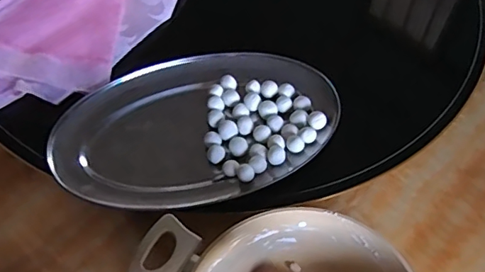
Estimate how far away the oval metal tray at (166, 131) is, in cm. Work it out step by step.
Opposite edges: (46, 159), (339, 103)
True size ≈ 35.2 cm
Apparent size = sqrt((339 - 46)^2 + (159 - 103)^2) = 298 px
Focal length ≈ 500 px
Depth = focal length * true size / apparent size = 500 * 35.2 / 298 = 59.1 cm
